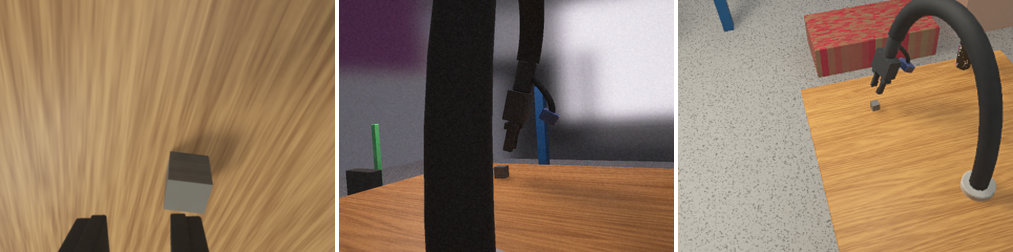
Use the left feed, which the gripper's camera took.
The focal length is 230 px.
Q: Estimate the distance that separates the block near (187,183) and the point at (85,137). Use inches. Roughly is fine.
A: 3 inches
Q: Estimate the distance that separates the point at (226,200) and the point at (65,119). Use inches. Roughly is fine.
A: 5 inches
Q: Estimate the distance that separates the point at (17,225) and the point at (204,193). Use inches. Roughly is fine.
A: 7 inches
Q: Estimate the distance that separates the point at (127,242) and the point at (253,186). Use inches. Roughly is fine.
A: 5 inches
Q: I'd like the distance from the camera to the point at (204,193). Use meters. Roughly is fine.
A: 0.13 meters
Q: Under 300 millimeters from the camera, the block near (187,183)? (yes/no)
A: Yes
